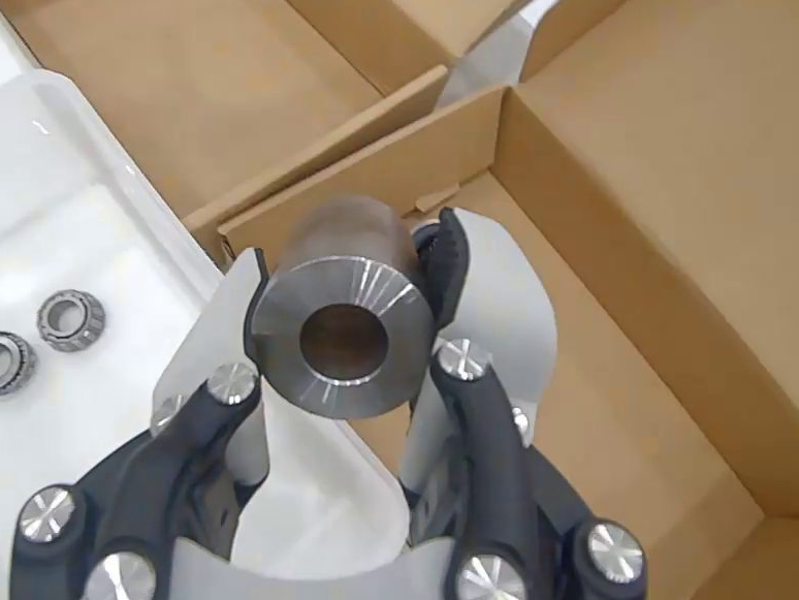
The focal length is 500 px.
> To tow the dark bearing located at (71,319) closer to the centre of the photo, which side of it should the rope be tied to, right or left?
Right
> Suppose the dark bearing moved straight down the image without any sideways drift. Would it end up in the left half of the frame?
Yes
